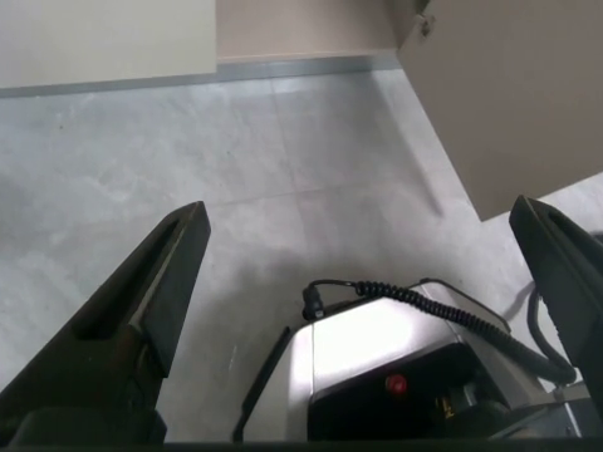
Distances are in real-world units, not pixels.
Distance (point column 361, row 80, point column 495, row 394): 28 inches.
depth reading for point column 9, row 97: 31 inches.
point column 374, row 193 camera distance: 36 inches.
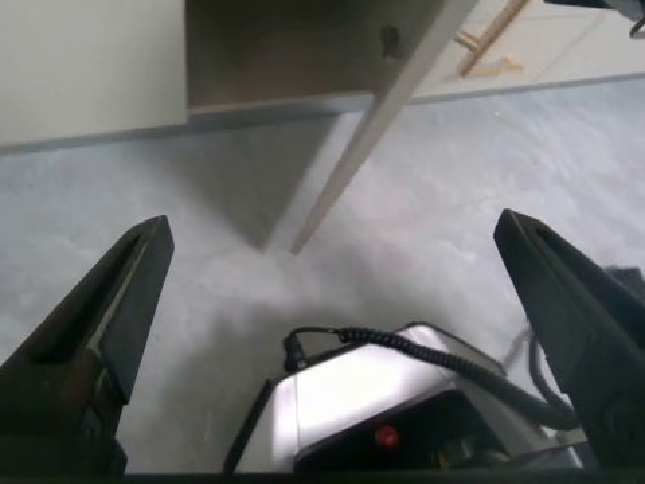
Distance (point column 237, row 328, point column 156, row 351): 6 inches.
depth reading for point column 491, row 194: 43 inches.
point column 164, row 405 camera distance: 29 inches.
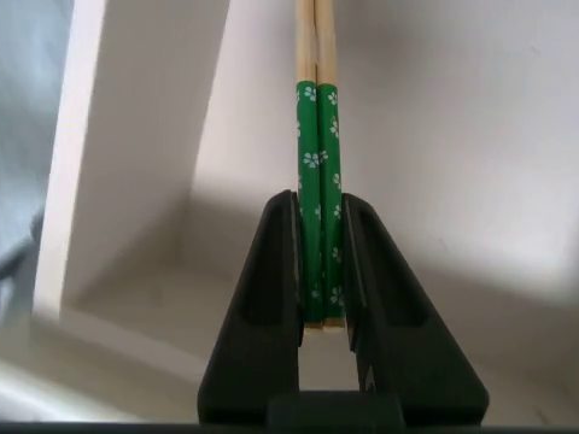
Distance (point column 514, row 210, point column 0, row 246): 40 inches.
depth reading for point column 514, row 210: 12 inches.
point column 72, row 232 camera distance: 9 inches.
